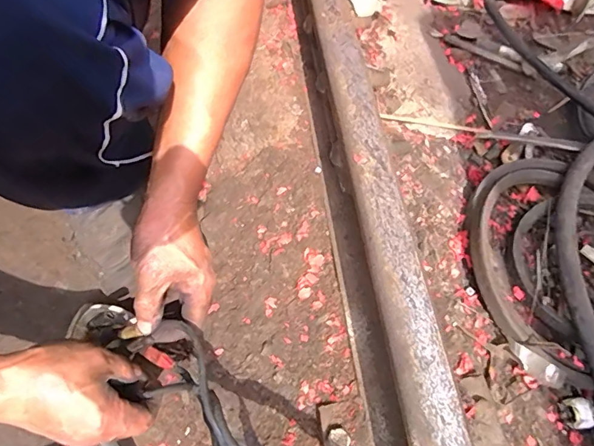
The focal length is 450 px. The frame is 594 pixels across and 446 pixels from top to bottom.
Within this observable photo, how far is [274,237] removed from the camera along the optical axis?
482mm

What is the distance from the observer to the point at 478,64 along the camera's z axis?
2.102 ft

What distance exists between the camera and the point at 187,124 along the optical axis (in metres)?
0.381

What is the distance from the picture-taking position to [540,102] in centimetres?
63.4

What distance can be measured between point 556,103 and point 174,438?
2.108ft

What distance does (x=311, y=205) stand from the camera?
482 mm

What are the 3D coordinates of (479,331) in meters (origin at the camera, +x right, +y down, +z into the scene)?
(0.177, 0.105, 0.436)

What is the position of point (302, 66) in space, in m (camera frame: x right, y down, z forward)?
(0.007, -0.201, 0.574)

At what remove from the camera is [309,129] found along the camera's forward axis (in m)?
0.532

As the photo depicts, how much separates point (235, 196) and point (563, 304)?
0.379 m

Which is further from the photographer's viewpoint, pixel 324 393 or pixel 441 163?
pixel 441 163

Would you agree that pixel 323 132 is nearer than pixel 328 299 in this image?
No

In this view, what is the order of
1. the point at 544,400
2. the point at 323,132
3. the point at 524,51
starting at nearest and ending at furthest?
1. the point at 544,400
2. the point at 323,132
3. the point at 524,51

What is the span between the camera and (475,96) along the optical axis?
619mm

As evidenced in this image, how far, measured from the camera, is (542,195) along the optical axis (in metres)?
0.554

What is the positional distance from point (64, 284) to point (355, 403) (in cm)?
36.5

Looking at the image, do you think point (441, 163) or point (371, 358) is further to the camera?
point (441, 163)

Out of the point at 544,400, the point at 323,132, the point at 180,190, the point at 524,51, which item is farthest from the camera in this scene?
the point at 524,51

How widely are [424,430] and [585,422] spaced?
0.732ft

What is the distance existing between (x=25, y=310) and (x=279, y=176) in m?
0.340

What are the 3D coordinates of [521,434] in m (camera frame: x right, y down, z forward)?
(0.204, 0.192, 0.409)

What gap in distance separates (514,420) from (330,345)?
18.1 cm

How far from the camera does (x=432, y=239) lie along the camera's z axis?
0.470 m
